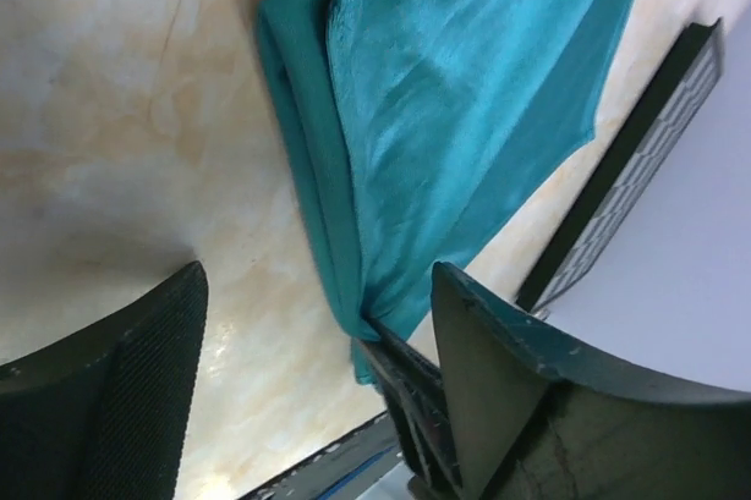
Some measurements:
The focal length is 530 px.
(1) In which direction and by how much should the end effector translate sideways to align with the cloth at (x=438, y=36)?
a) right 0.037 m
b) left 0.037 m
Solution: a) right 0.037 m
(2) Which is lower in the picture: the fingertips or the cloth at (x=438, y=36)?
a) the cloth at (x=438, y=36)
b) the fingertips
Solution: b) the fingertips
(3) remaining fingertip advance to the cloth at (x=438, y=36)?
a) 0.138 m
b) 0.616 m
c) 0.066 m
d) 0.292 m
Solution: c) 0.066 m
